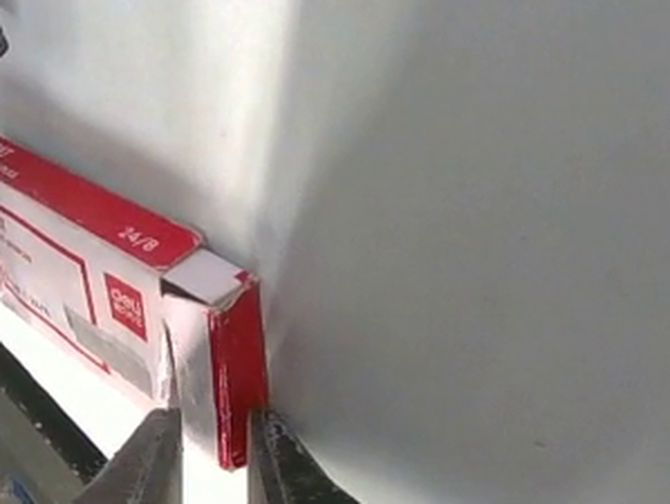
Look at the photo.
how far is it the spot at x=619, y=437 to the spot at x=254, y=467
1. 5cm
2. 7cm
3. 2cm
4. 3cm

1

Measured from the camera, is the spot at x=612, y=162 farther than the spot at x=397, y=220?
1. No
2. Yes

1

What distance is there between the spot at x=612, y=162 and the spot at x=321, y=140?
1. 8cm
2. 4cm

2

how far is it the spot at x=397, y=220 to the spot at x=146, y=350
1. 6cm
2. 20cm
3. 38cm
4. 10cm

1

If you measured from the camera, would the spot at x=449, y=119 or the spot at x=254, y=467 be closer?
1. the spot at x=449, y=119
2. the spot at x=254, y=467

1

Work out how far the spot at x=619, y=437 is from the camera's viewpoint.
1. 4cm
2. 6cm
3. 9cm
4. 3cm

3

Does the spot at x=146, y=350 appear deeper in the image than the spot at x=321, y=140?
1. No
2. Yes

2

